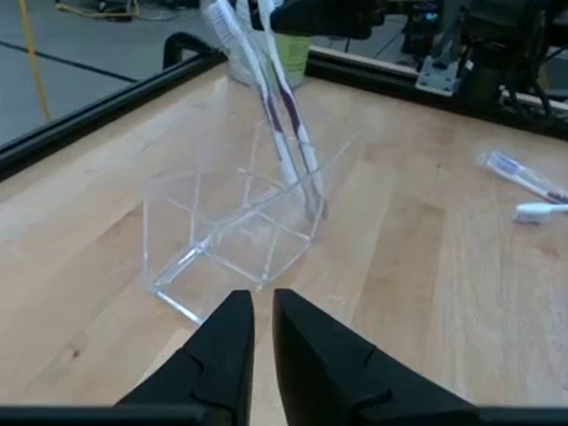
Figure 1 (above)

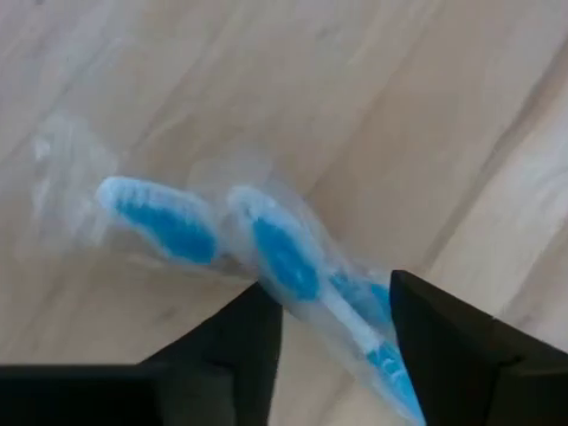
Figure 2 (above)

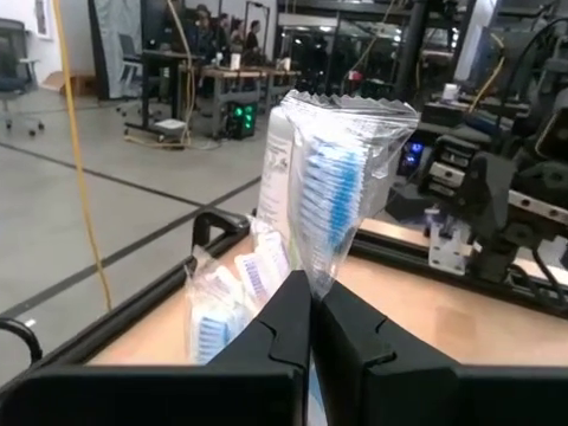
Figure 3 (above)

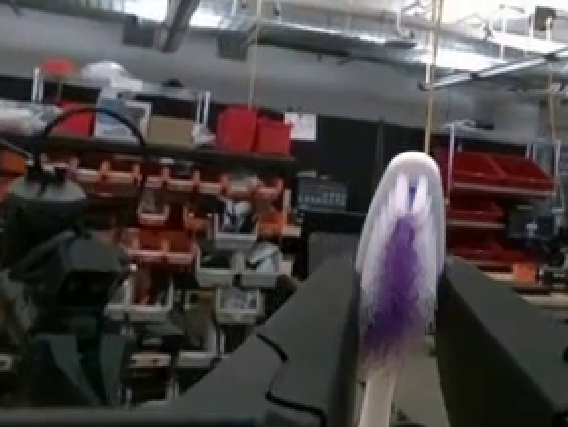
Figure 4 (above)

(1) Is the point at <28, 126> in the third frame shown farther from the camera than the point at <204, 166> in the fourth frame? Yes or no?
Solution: yes
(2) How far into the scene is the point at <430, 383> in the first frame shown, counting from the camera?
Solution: 66 mm
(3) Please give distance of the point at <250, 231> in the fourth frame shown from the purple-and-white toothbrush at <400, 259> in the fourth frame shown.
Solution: 2184 mm
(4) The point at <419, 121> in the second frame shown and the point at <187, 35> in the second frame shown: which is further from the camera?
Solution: the point at <419, 121> in the second frame shown
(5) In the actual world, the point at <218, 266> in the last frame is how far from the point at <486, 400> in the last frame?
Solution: 2236 mm
